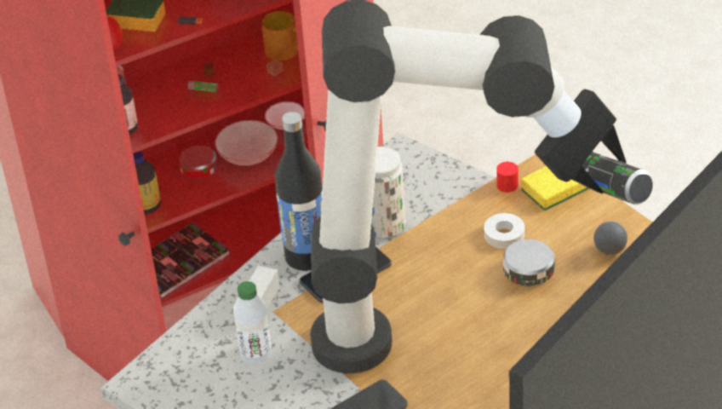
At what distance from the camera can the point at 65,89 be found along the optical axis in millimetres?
3430

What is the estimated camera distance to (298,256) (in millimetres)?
3058

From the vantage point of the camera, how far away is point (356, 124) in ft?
8.498

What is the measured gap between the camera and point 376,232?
3113 mm

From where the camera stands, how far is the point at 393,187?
3.051 metres

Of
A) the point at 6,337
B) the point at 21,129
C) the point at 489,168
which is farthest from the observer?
the point at 489,168

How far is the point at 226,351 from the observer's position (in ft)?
9.678

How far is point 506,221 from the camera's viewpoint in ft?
10.211

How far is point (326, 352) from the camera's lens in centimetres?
288.5

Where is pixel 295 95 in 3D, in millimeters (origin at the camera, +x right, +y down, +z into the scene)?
(-155, -261, 4364)

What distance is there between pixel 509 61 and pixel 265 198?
2015 mm

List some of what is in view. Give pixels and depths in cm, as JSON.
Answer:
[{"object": "bottle", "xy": [297, 194], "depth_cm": 296.5}, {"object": "ball", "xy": [610, 238], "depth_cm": 302.2}]

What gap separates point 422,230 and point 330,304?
0.350 meters

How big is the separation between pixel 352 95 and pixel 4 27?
1.181 meters

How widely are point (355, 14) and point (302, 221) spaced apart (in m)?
0.560

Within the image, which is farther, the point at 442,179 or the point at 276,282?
the point at 442,179

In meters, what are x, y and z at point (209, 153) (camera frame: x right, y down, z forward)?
(-0.346, -0.116, 4.187)

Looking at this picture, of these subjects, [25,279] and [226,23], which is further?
[25,279]
